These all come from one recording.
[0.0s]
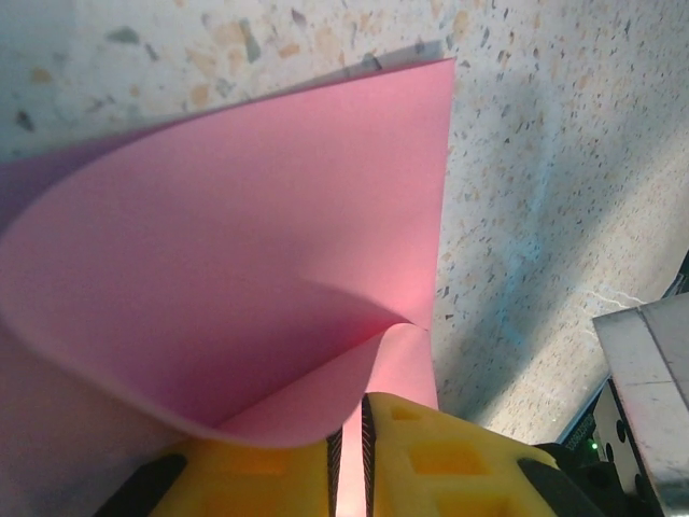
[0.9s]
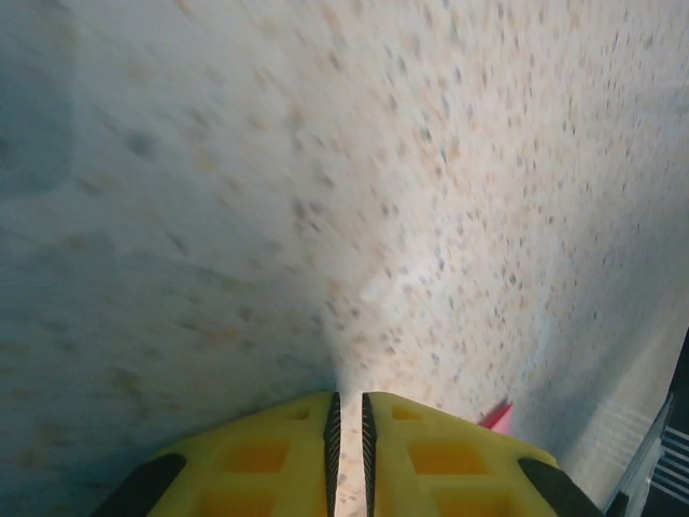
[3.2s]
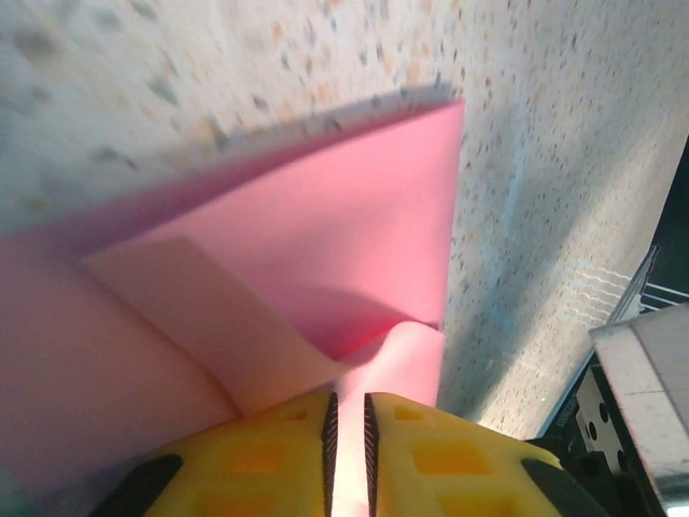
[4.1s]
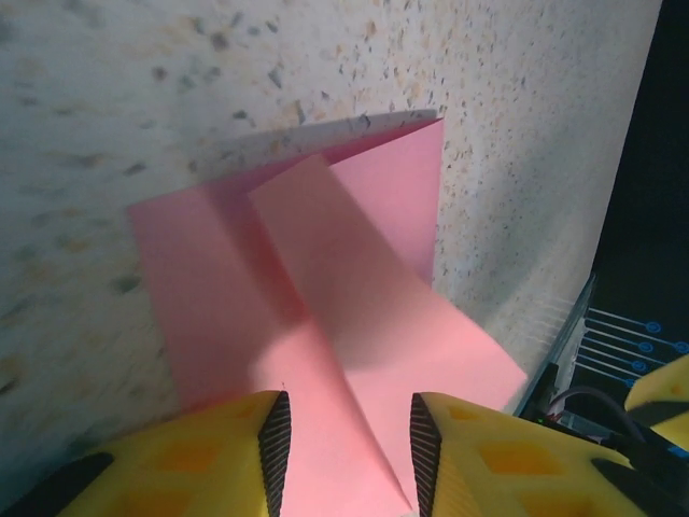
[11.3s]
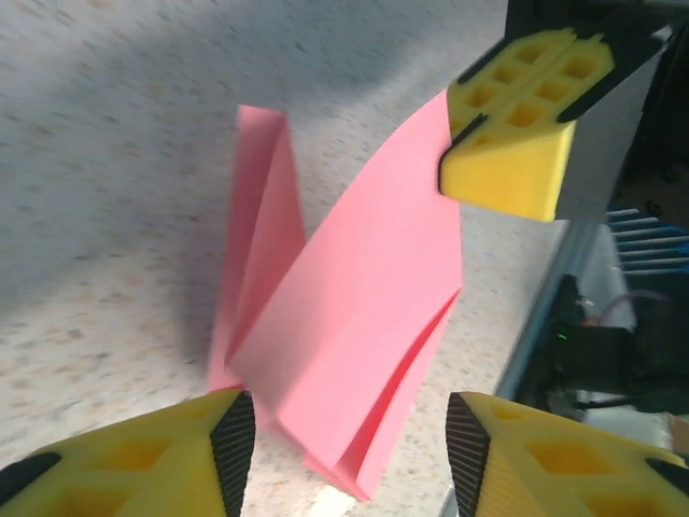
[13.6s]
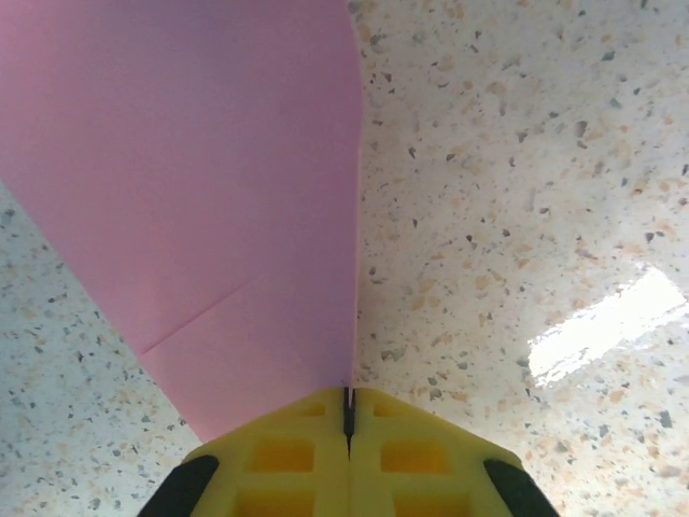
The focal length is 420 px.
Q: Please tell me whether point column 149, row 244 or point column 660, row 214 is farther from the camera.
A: Point column 149, row 244.
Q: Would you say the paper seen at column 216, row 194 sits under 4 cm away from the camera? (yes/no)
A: No.
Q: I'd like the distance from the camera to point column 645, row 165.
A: 9.2 cm.
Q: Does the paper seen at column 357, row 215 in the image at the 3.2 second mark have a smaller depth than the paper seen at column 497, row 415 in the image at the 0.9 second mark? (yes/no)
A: Yes.
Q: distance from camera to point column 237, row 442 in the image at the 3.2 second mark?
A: 6.8 cm.
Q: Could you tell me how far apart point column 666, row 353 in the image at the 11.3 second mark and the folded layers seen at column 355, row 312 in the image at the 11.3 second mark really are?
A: 32.0 cm.
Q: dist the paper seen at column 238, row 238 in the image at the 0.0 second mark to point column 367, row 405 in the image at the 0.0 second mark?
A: 4.3 cm.
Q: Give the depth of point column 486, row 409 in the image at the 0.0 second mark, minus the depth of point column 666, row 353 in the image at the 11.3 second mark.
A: -15.0 cm.
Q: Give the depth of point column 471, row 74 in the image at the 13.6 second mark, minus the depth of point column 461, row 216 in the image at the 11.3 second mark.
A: -23.5 cm.
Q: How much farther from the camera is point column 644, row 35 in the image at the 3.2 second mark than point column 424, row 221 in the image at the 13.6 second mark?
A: 8.8 cm.
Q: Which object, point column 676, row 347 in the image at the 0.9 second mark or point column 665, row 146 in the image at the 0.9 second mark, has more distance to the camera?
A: Point column 676, row 347 in the image at the 0.9 second mark.
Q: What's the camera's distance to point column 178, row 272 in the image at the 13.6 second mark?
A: 11.7 cm.
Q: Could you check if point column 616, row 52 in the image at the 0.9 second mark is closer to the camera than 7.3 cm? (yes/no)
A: No.
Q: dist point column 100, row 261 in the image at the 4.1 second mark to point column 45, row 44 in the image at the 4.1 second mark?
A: 2.8 cm.
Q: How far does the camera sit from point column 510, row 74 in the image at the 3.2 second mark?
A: 11.1 cm.
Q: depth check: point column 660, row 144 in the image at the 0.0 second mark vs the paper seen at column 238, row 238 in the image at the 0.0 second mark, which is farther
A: Point column 660, row 144 in the image at the 0.0 second mark.
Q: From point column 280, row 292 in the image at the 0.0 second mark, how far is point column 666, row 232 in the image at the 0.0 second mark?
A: 36.4 cm.
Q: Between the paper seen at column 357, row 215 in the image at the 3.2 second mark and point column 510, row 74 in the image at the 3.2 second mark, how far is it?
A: 6.6 cm.
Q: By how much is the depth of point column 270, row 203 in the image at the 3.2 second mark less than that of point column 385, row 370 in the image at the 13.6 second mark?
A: 4.5 cm.
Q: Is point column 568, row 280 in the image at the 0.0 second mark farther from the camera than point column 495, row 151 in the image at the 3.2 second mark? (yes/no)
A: Yes.
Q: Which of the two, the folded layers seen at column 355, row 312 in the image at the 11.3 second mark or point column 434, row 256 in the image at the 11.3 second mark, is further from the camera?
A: Point column 434, row 256 in the image at the 11.3 second mark.
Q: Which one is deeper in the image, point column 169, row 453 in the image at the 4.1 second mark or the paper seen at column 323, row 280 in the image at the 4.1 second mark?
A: The paper seen at column 323, row 280 in the image at the 4.1 second mark.
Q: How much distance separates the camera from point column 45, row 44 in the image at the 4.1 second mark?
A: 4.9 cm.
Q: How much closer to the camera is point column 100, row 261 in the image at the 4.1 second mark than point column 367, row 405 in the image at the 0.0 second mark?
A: 2.2 cm.
